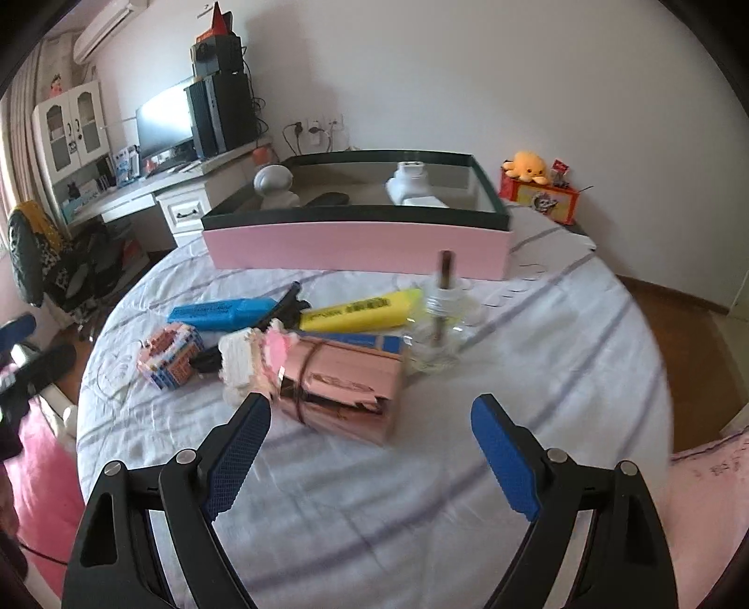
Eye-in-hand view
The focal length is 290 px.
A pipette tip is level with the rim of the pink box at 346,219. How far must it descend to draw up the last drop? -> 4.8 cm.
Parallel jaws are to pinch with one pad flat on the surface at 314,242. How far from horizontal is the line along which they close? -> 1 degree.
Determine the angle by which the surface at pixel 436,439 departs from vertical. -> 90 degrees.
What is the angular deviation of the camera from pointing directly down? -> 50 degrees.
